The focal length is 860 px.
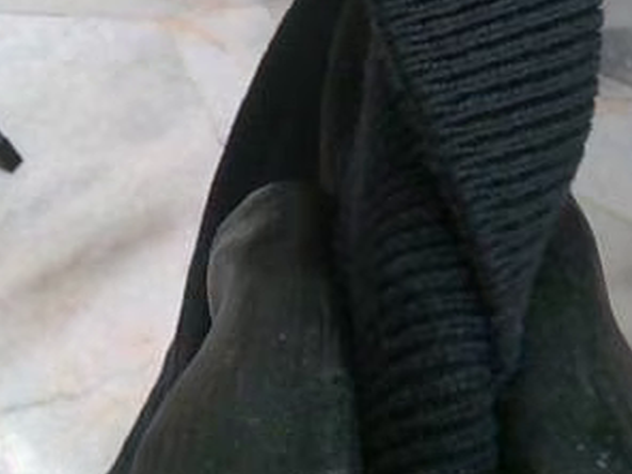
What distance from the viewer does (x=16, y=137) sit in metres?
0.905

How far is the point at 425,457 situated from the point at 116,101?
0.948 meters

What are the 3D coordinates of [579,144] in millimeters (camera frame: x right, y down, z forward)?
(19, -7, 62)

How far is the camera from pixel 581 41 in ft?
0.199

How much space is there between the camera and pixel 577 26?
6.1 centimetres

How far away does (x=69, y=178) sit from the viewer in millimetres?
892

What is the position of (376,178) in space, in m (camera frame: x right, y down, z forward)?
(0.005, -0.004, 0.063)

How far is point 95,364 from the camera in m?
0.793

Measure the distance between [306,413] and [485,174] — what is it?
2.1cm

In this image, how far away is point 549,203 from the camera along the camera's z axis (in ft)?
0.200

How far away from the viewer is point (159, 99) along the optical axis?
977 millimetres

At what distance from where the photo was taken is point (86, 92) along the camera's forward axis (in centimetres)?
95.9

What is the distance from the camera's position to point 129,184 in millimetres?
905

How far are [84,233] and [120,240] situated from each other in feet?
0.120

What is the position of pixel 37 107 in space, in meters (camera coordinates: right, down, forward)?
(-0.307, -0.142, 0.932)
